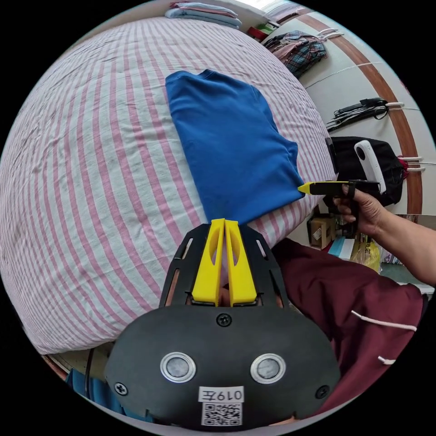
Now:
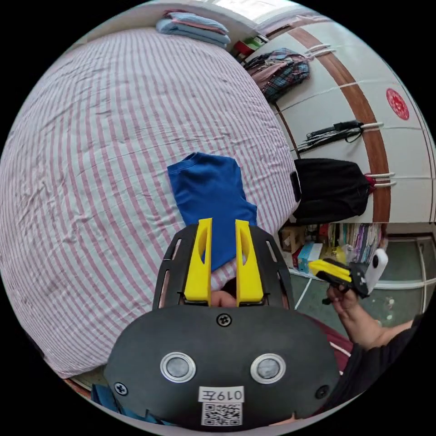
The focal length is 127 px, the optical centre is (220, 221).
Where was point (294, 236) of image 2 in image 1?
[325, 228]
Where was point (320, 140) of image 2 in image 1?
[349, 118]
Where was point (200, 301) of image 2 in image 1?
on the gripper
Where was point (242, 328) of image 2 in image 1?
on the gripper
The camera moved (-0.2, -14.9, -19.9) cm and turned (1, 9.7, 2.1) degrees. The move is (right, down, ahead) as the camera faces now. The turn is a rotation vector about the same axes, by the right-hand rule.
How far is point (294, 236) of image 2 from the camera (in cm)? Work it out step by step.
Match in image 1: (325, 228)
Lens distortion: too large to triangulate
Depth ≈ 176.3 cm
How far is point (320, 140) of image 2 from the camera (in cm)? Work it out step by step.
Match in image 1: (349, 118)
Lens distortion: too large to triangulate
Depth ≈ 97.0 cm
